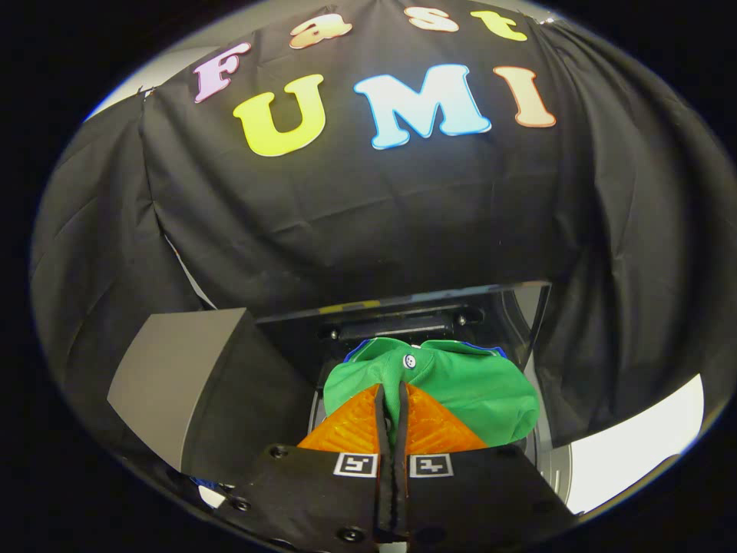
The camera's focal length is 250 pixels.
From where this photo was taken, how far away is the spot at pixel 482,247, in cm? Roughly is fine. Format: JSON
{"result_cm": 81}
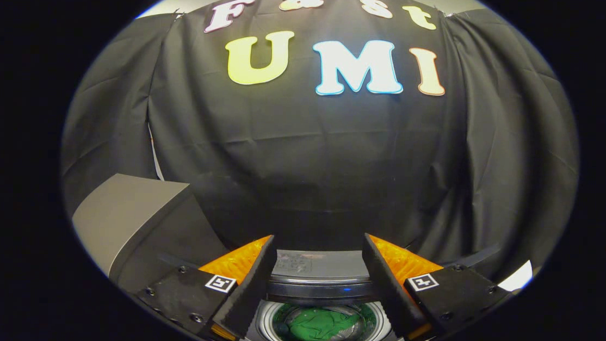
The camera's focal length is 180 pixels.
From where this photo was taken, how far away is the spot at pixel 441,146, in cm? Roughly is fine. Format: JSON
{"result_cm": 70}
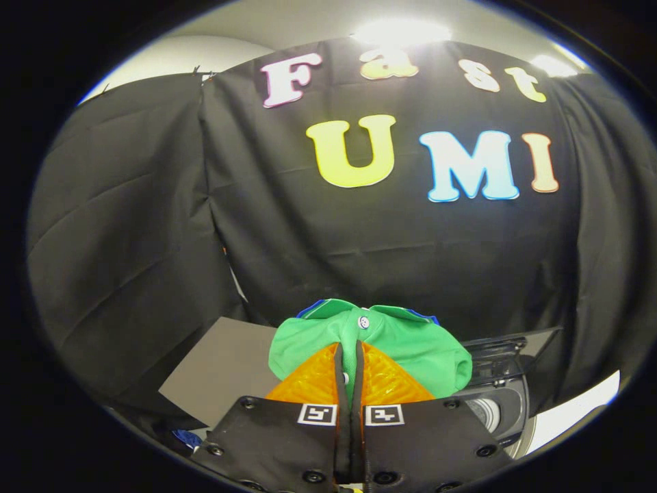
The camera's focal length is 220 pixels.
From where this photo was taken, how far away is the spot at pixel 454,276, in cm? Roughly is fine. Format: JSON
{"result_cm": 83}
